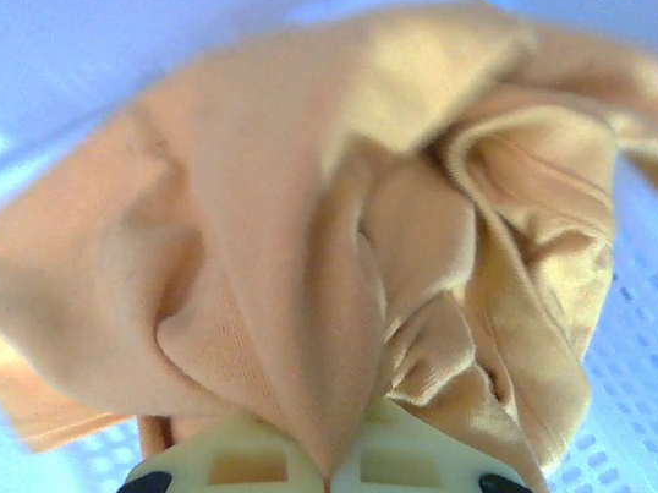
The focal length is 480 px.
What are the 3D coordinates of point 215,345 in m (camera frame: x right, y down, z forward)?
(-0.020, 0.018, 0.084)

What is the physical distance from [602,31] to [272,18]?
22.0 centimetres

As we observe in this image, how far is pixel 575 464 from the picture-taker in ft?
0.846

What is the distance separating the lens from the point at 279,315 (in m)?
0.081

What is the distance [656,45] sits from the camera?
0.856ft

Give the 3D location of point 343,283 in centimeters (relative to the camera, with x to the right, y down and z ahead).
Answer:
(0.2, 0.7, 8.7)

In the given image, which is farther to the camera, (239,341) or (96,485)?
(96,485)

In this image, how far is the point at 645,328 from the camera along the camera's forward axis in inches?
8.77

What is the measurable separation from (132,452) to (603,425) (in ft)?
0.901

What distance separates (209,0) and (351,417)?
317 mm

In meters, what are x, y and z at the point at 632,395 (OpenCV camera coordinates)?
(0.158, 0.078, 0.251)

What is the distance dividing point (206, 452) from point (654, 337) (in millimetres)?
225

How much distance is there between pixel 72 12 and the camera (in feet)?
0.921

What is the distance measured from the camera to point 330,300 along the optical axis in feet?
0.280

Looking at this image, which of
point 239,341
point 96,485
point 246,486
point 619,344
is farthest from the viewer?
point 96,485

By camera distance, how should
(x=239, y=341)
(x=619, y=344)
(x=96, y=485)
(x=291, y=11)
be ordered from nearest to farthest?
1. (x=239, y=341)
2. (x=619, y=344)
3. (x=96, y=485)
4. (x=291, y=11)

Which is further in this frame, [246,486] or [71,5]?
[71,5]

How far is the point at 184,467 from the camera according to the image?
64 millimetres

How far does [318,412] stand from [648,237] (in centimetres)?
17.3

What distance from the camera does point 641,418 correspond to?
25.2 centimetres

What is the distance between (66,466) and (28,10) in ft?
0.903

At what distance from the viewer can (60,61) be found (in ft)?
1.007
